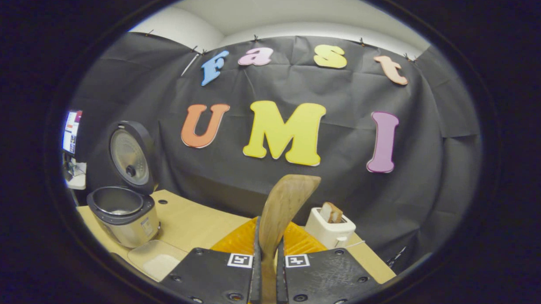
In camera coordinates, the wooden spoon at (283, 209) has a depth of 9 centimeters.
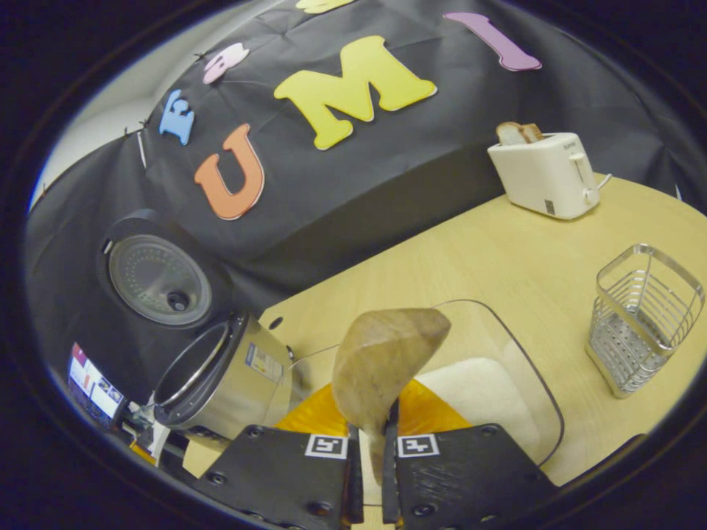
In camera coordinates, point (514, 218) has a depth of 42 centimeters.
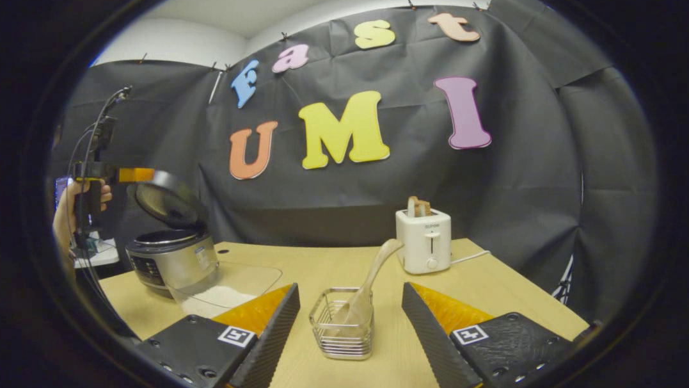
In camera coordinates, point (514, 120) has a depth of 51 centimeters.
